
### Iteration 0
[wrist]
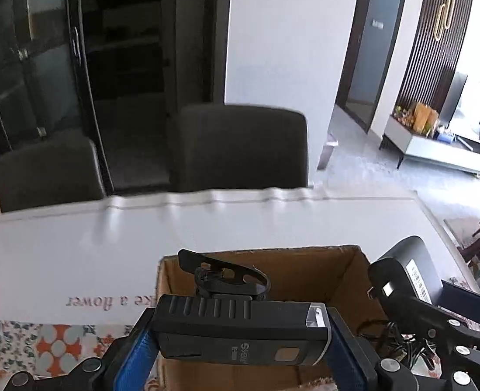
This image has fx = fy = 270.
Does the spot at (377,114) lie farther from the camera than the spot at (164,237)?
Yep.
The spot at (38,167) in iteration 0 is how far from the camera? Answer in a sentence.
The depth of the spot at (38,167) in iteration 0 is 21.4 inches.

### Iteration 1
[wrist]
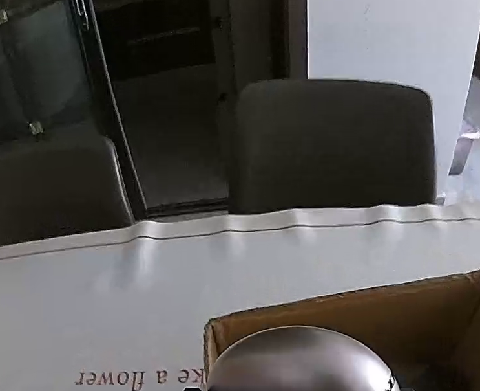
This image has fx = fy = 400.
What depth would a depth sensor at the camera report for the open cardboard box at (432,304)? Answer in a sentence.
As far as I can tell, the open cardboard box at (432,304) is 10.6 inches from the camera.

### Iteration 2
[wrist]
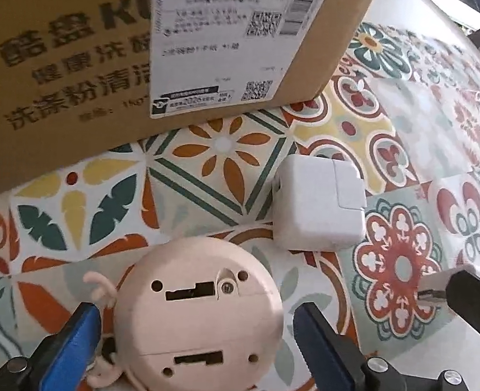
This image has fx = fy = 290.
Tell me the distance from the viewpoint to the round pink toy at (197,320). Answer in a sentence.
The camera is separated from the round pink toy at (197,320) by 3.9 inches.
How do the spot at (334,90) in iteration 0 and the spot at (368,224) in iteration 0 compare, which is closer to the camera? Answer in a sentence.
Depth-wise, of the spot at (334,90) in iteration 0 and the spot at (368,224) in iteration 0, the nearer is the spot at (368,224) in iteration 0.

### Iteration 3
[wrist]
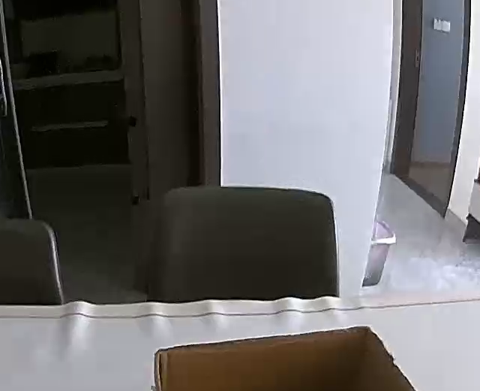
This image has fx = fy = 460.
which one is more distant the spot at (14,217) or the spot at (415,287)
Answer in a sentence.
Of the two, the spot at (14,217) and the spot at (415,287), the farther is the spot at (415,287).
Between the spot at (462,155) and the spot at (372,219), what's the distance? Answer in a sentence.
The direct distance between the spot at (462,155) and the spot at (372,219) works out to 58.2 inches.
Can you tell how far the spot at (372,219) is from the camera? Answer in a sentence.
In camera coordinates, the spot at (372,219) has a depth of 68.7 inches.
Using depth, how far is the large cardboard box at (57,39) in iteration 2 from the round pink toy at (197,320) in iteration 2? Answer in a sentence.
The round pink toy at (197,320) in iteration 2 lies at a distance from the large cardboard box at (57,39) in iteration 2 of about 4.5 inches.
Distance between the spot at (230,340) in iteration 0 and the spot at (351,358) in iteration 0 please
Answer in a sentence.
The distance from the spot at (230,340) in iteration 0 to the spot at (351,358) in iteration 0 is 1.8 inches.
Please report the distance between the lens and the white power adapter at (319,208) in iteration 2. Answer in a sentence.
The camera sees the white power adapter at (319,208) in iteration 2 at a depth of 5.2 inches.
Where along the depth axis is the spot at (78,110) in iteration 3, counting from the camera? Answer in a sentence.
The depth of the spot at (78,110) in iteration 3 is 129.7 inches.
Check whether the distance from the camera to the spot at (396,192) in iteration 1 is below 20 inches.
Nope.
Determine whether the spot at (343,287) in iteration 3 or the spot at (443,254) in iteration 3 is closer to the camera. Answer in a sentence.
Between the spot at (343,287) in iteration 3 and the spot at (443,254) in iteration 3, the one that comes first in depth is the spot at (343,287) in iteration 3.
